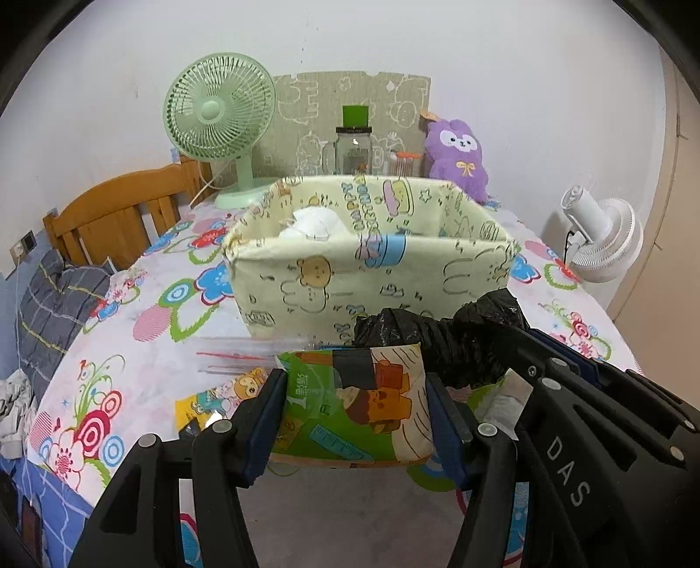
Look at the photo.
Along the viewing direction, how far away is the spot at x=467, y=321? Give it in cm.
13.8 cm

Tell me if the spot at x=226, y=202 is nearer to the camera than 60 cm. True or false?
True

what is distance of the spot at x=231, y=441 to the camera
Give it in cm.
6.8 cm

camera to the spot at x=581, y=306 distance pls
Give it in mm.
253 mm

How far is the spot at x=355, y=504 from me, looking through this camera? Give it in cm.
12.5 cm

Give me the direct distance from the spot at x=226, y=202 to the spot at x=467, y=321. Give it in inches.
20.7 in

